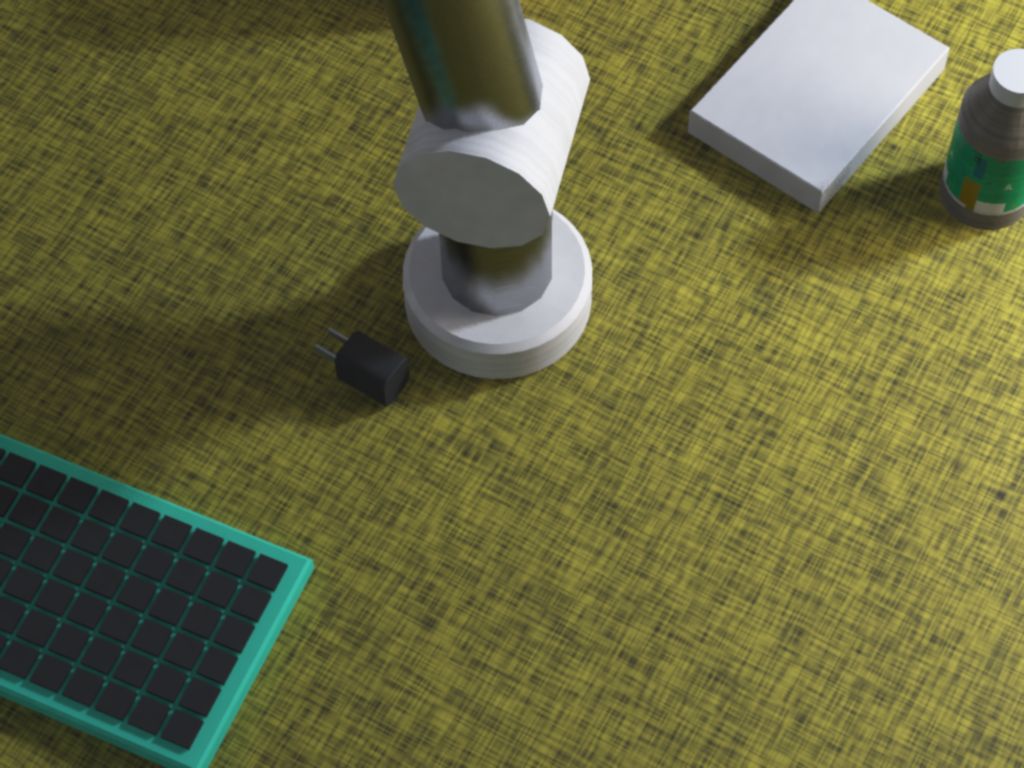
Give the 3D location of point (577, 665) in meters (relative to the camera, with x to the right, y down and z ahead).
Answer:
(0.034, 0.146, 1.166)

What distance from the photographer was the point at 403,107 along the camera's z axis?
4.417 feet

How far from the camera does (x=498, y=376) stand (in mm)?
1245

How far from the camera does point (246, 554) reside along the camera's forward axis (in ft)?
3.876

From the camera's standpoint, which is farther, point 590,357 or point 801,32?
point 801,32

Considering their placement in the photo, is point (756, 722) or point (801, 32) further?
point (801, 32)

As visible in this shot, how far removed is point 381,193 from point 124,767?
372mm

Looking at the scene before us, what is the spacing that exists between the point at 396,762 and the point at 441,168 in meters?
0.302

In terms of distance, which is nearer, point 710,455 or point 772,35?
point 710,455

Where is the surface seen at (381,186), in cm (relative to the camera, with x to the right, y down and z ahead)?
(-7.7, -11.6, 131.8)

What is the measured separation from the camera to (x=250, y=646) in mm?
1158

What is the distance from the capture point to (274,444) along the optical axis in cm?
123.3

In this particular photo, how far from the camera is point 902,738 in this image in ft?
3.753

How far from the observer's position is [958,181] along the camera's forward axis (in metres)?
1.275

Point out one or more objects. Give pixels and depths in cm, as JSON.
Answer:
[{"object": "charger", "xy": [369, 366], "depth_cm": 122.5}]

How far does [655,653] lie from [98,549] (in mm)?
298

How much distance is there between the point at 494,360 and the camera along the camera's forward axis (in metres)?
1.230

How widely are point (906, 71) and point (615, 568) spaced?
1.181ft
